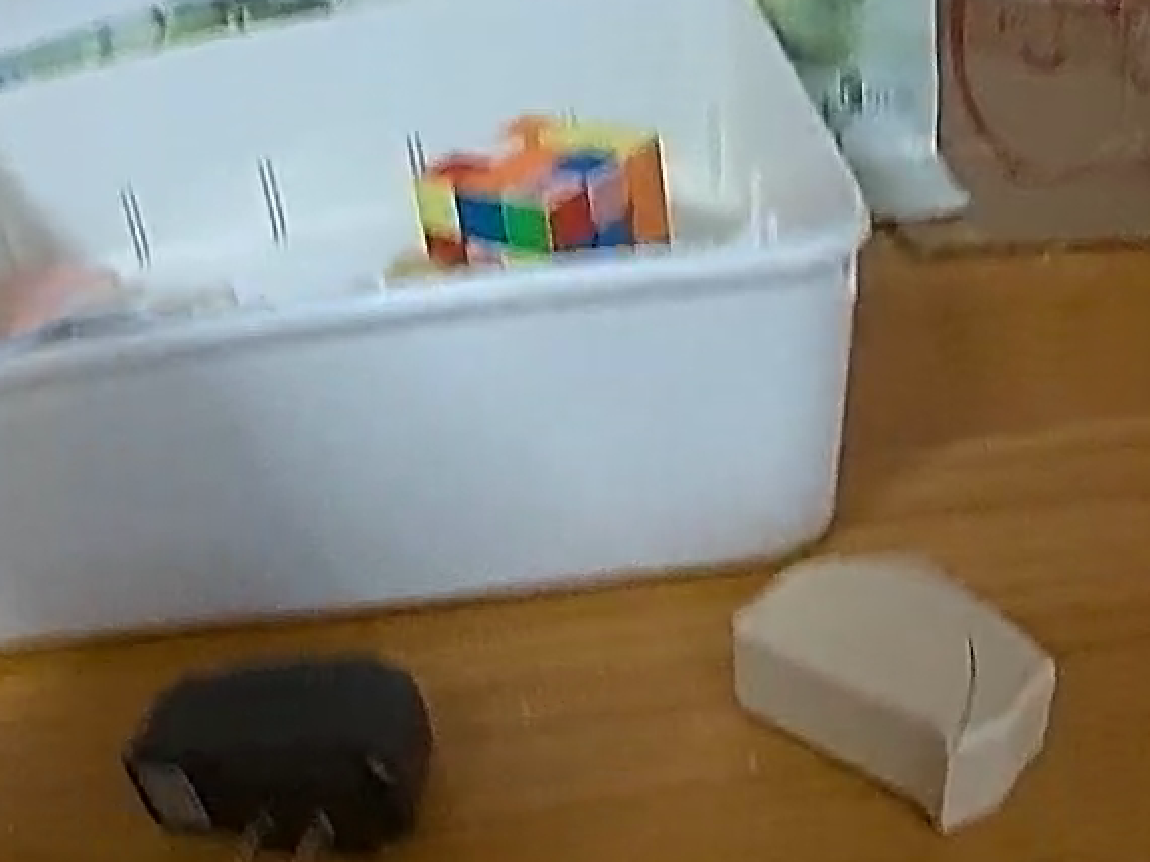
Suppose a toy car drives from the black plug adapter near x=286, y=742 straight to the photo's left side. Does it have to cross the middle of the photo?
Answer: no
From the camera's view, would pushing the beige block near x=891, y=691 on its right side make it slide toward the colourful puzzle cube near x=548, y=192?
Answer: yes
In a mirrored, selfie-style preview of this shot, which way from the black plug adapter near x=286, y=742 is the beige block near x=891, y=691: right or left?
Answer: left
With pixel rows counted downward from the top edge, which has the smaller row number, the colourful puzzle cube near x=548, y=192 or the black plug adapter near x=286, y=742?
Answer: the colourful puzzle cube
